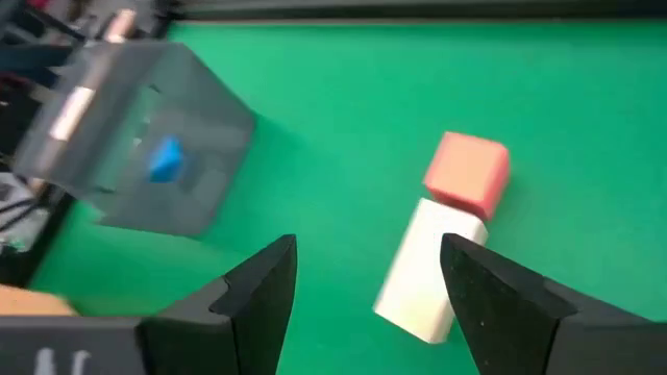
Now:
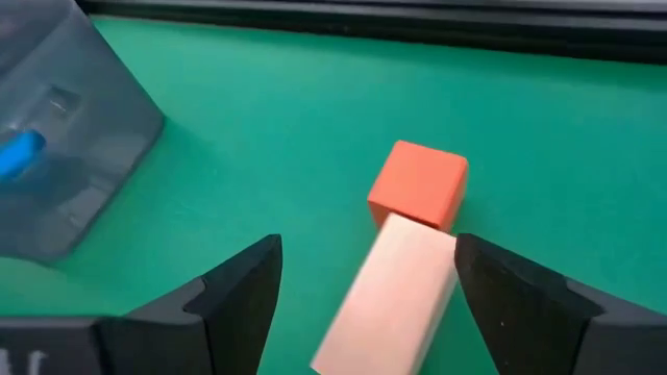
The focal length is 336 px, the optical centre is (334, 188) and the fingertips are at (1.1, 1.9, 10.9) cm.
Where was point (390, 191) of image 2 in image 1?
[440, 177]
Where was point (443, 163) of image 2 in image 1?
[484, 152]
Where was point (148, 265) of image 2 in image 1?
[262, 236]
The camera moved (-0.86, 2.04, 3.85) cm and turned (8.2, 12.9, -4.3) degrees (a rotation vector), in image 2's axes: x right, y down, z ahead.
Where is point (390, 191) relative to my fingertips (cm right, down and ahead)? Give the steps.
In image 1: (440, 177)
Lens distortion: small
Corrected for the turn = (440, 177) rotated by (-8.2, -12.9, 4.3) degrees = (360, 230)
Shift in y = 230 − 191 = 39 px
Pixels from centre = 230 − 188 = 42 px
Depth = (focal length × move down − pixels from centre × move ahead) ÷ shift = (336 × 2.04 − 42 × 3.85) ÷ 39 = (685.44 − 161.7) ÷ 39 = 523.74 ÷ 39 = 13.4 cm
Right of the camera = (x − centre x) × depth ÷ focal length = (390 − 334) × 13.4 ÷ 336 = 2.2 cm
Down from the camera = (y − centre y) × depth ÷ focal length = (191 − 188) × 13.4 ÷ 336 = 0.1 cm
Offset = (right, down, depth) − fingertips = (2.2, 0.1, 13.4) − (1.1, 1.9, 10.9) = (1.1, -1.8, 2.5) cm
Between the fingers? no
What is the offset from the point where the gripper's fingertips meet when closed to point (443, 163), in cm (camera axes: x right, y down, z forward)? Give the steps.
In image 1: (484, 152)
Lens distortion: small
Corrected for the turn = (484, 152) rotated by (-8.2, -12.9, 4.3) degrees = (400, 209)
Shift in y = 209 − 163 = 46 px
Pixels from centre = 209 − 188 = 21 px
Depth = (focal length × move down − pixels from centre × move ahead) ÷ shift = (336 × 2.04 − 21 × 3.85) ÷ 46 = (685.44 − 80.85) ÷ 46 = 604.59 ÷ 46 = 13.1 cm
Right of the camera = (x − centre x) × depth ÷ focal length = (443 − 334) × 13.1 ÷ 336 = 4.2 cm
Down from the camera = (y − centre y) × depth ÷ focal length = (163 − 188) × 13.1 ÷ 336 = -1.0 cm
Offset = (right, down, depth) − fingertips = (4.2, -1.0, 13.1) − (1.1, 1.9, 10.9) = (3.1, -2.9, 2.2) cm
Between the fingers? no
